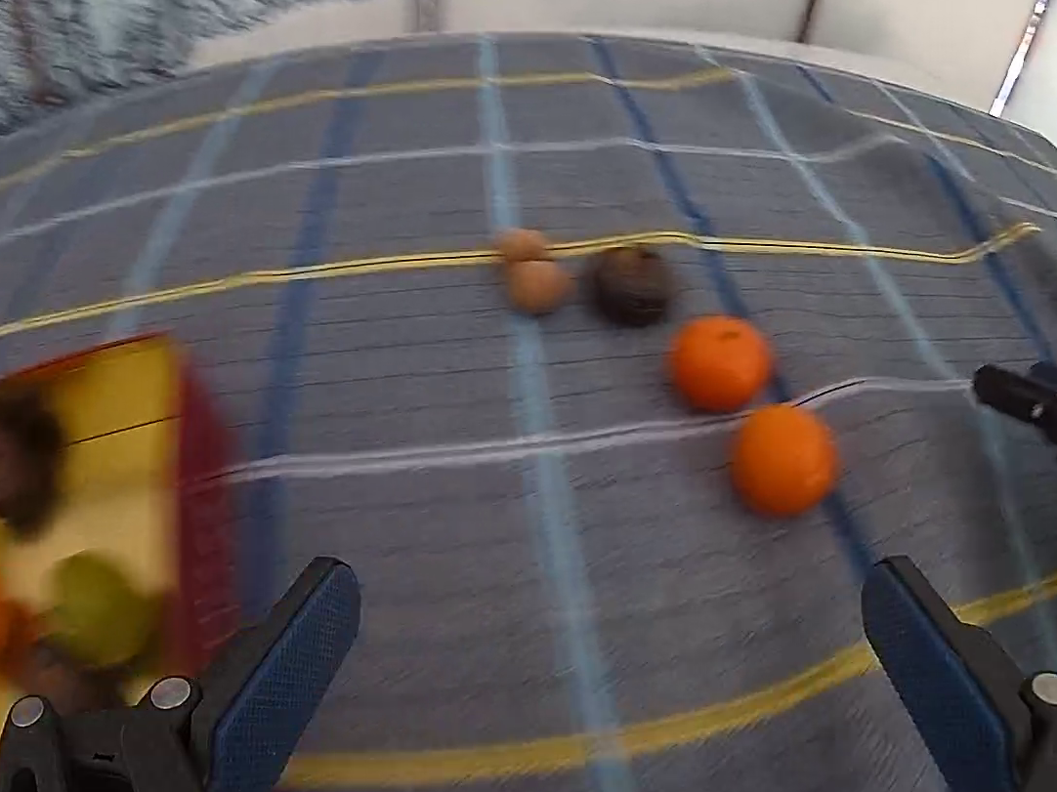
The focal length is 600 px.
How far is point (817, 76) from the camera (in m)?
0.522
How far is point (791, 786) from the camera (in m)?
0.149
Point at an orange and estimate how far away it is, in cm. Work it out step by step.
Position in the image: (787, 458)
Edges: (785, 404), (785, 516)
Span in pixels = 516 - 404 = 112 px
Real span ≈ 3.9 cm
Depth = focal length × real span / span in pixels = 600 × 3.9 / 112 = 20.9 cm
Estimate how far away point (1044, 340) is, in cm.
30.2
